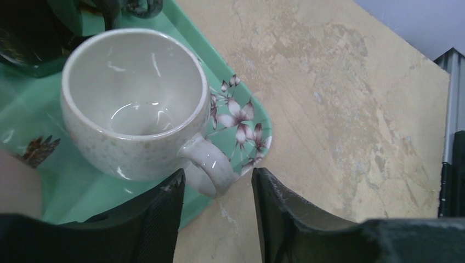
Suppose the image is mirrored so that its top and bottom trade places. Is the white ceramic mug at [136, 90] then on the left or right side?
left
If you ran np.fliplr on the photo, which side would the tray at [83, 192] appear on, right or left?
right
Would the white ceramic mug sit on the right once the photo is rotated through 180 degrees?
yes
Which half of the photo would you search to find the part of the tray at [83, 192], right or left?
left
